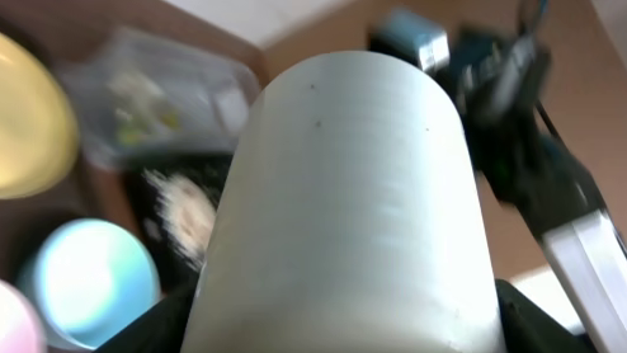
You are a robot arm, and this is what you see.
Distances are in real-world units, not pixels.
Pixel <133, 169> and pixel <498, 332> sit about 54 centimetres from each other.
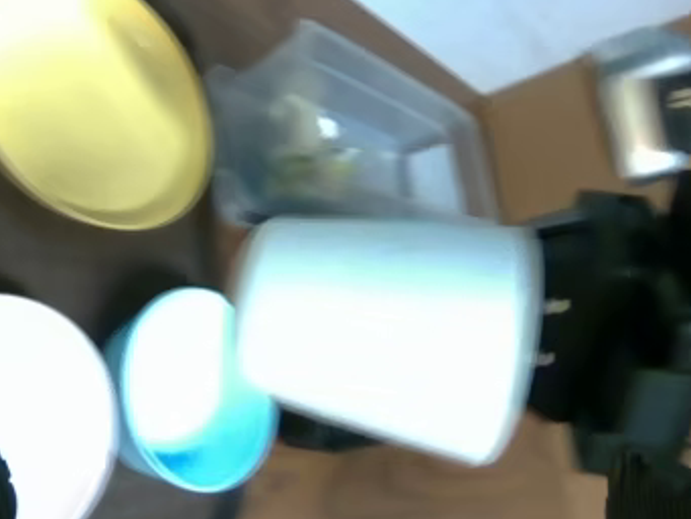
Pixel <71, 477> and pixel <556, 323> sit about 25 centimetres from each other.
